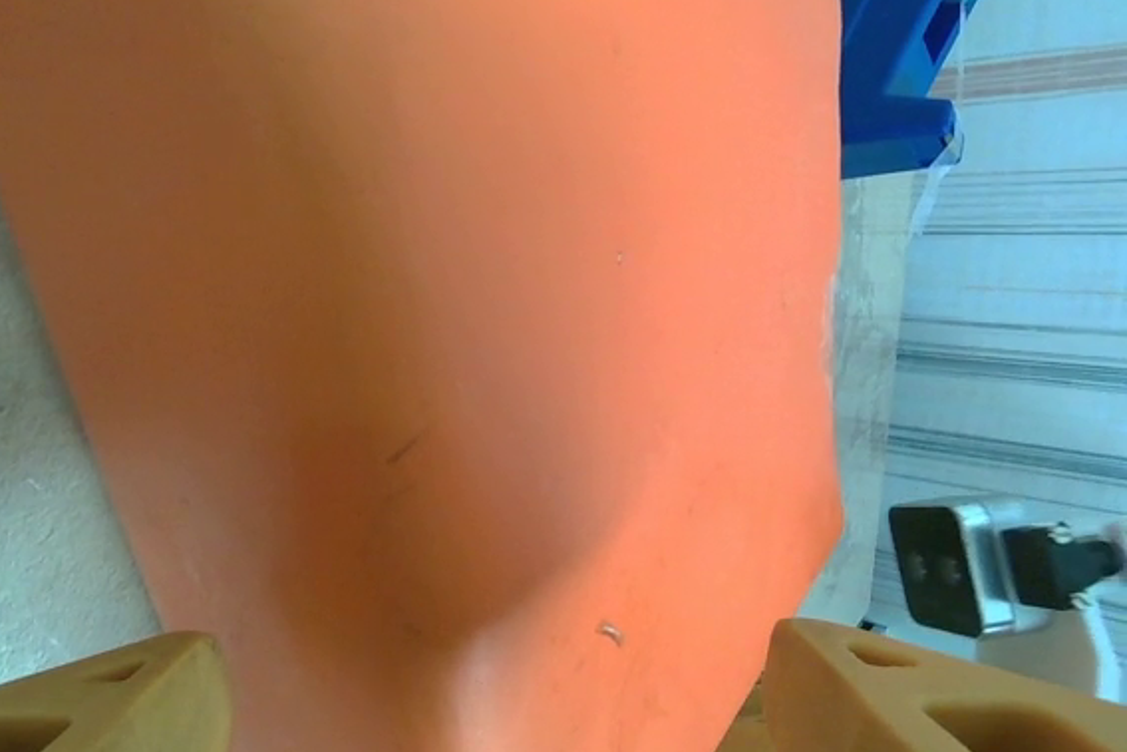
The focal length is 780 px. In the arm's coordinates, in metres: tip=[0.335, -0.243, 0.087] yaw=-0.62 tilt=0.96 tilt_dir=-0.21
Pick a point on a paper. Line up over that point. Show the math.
Paper: pixel (454, 301)
Going straight down, the gripper lands at: (489, 658)
Offset right in the image ≈ -0.009 m
Offset up in the image ≈ 0.044 m
Image right, in the arm's axes = (cos(yaw), sin(yaw)) = (cos(-0.62), sin(-0.62)) = (0.814, -0.581)
Image up, in the arm's axes = (-sin(yaw), cos(yaw)) = (0.581, 0.814)
Move = offset right × image right + offset up × image up = -0.009 × (0.814, -0.581) + 0.044 × (0.581, 0.814) = (0.018, 0.041) m
New position = tip + move = (0.335, -0.243) + (0.018, 0.041) = (0.353, -0.202) m
Distance to move = √(0.018² + 0.041²) = 0.045 m
Lined up to begin with (within 0.02 m)? 0.045 ≥ 0.02, so no
